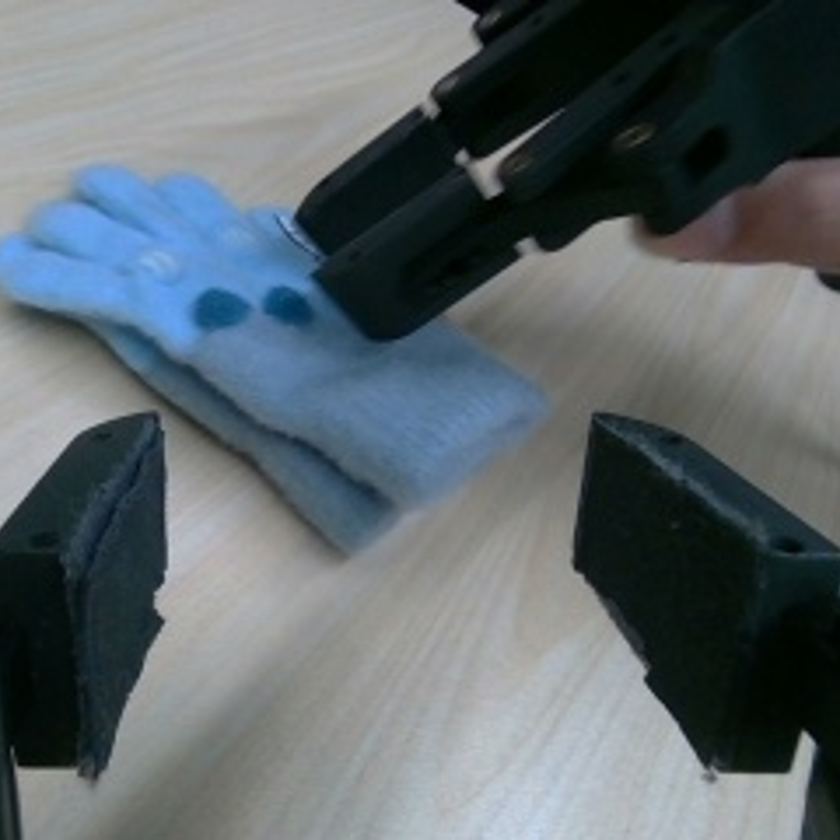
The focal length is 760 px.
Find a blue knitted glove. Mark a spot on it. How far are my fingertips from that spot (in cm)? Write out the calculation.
Where the fingertips would meet: at (373, 470), depth ≈ 11.4 cm
Blue knitted glove: at (145, 257), depth ≈ 18.2 cm
Ahead = object depth - fingertip depth = 18.2 - 11.4 = 6.8 cm
Right of the fingertips ≈ -4.9 cm
Down from the fingertips ≈ -4.7 cm
Straight-line distance = sqrt(ahead^2 + right^2 + down^2) = sqrt(6.8^2 + (-4.9)^2 + (-4.7)^2) = 9.6 cm
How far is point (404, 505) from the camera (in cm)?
16.0
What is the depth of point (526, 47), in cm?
17.2
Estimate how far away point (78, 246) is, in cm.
19.0
